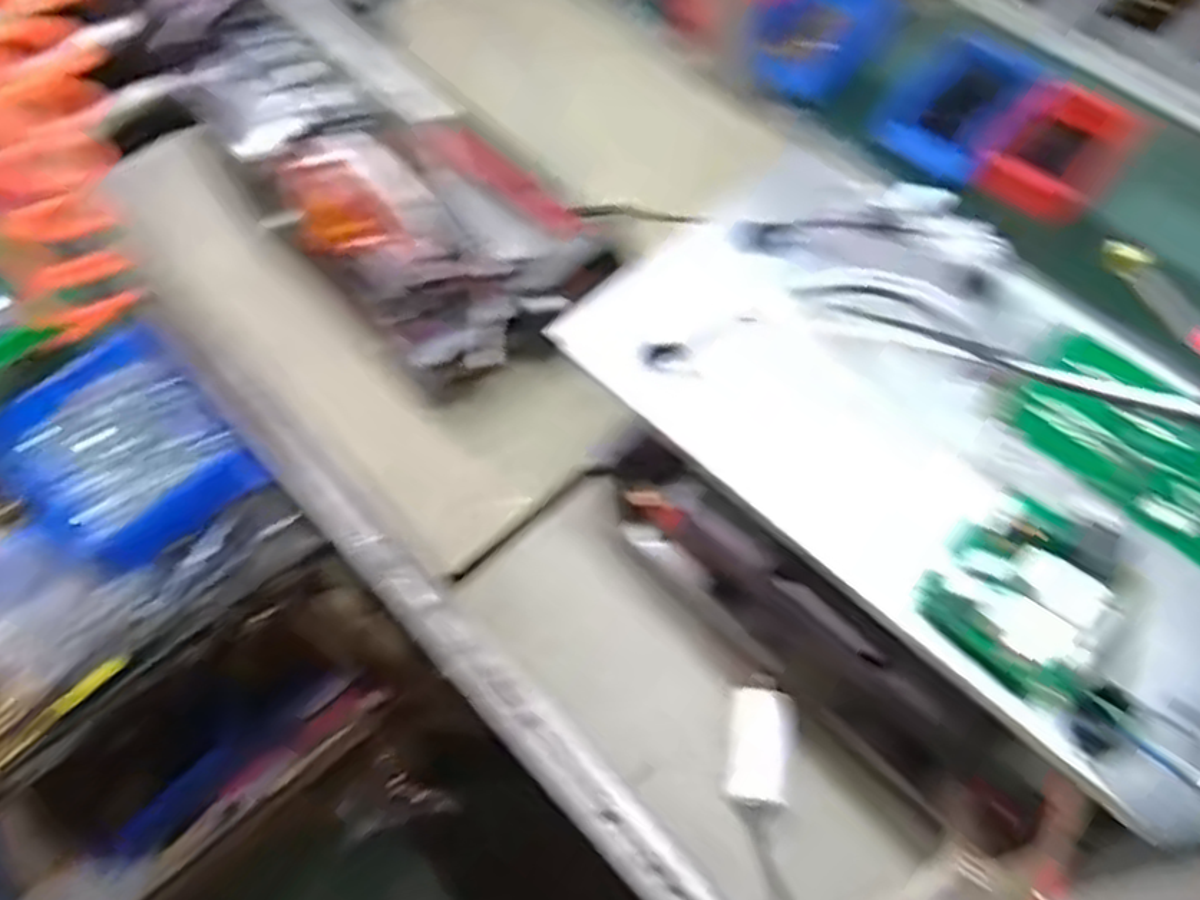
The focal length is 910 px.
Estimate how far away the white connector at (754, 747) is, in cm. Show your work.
Endpoints: (766, 688), (754, 806)
True size: about 9.3 cm
Apparent size = sqrt((766 - 754)^2 + (806 - 688)^2) = 119 px
Depth = focal length * true size / apparent size = 910 * 9.3 / 119 = 71.1 cm
